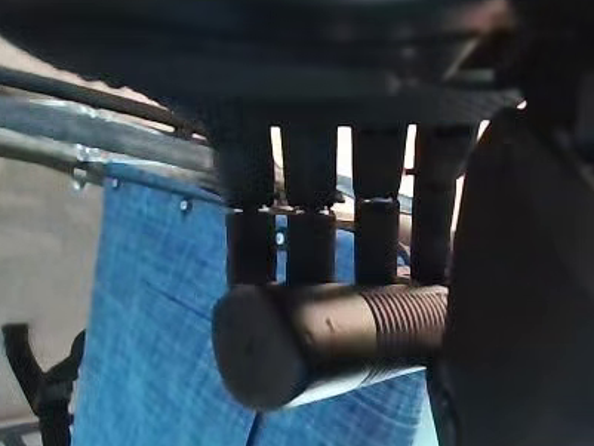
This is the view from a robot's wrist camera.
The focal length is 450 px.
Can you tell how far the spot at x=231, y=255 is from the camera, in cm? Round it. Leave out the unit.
12
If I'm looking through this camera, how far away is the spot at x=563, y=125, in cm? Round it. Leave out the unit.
5
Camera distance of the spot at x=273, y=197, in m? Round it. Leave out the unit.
0.12
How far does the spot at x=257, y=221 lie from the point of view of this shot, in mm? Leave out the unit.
119
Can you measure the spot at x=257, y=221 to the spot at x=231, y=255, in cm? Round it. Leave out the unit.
1
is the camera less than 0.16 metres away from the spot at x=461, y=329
yes
